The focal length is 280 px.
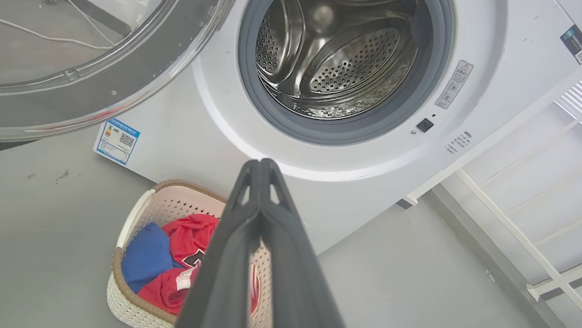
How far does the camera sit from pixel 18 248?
417 mm

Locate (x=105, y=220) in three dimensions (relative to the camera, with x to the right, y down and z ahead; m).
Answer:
(-0.366, 0.112, 0.528)

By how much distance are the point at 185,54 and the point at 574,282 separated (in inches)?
91.55

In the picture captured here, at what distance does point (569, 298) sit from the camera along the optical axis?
64.49 inches

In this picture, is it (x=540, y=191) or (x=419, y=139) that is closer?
(x=419, y=139)

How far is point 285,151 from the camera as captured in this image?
57.1 centimetres

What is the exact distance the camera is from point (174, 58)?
0.895 feet

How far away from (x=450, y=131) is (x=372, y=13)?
42.0 centimetres

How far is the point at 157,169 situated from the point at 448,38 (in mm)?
598

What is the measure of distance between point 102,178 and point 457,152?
72.5 centimetres

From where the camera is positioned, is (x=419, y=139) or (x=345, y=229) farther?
(x=345, y=229)

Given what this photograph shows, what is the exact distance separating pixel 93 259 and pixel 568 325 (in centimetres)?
240.9

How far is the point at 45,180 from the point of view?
50.4 cm

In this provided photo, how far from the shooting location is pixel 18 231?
0.429 m

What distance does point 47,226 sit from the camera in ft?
1.515

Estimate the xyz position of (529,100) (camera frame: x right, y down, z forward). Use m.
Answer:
(0.395, -0.105, 0.471)

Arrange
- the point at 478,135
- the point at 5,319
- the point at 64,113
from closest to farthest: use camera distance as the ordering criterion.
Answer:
the point at 64,113, the point at 5,319, the point at 478,135

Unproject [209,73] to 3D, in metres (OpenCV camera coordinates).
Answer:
(-0.144, -0.159, 0.474)

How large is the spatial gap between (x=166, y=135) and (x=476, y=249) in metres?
1.828

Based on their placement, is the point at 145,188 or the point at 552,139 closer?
the point at 145,188

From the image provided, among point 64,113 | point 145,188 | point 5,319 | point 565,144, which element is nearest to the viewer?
point 64,113

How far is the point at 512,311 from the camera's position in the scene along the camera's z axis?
1454 millimetres

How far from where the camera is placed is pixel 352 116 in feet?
1.838
